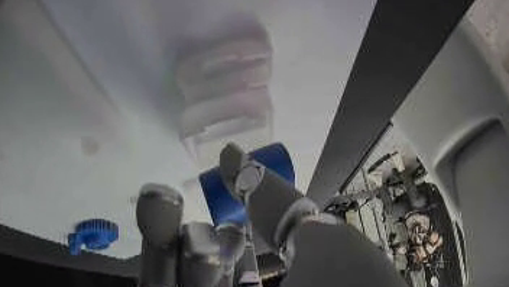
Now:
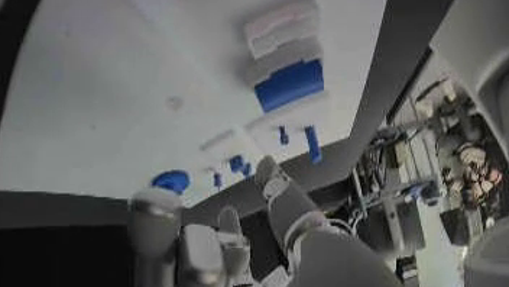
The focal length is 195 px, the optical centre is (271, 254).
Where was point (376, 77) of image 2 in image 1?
[333, 146]
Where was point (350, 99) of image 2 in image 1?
[303, 167]
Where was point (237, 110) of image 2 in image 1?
[168, 166]
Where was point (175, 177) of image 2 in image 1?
[101, 227]
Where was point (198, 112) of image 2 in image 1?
[121, 160]
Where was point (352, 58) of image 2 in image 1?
[308, 122]
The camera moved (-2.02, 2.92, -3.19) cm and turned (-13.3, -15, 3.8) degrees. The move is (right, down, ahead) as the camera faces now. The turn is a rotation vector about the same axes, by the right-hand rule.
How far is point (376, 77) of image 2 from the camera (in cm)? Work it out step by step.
Match in image 1: (333, 146)
Lens distortion: too large to triangulate
Depth by eye ~ 18.9 cm
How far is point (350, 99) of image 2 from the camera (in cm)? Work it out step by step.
Match in image 1: (303, 167)
Lens distortion: too large to triangulate
Depth by eye ~ 22.3 cm
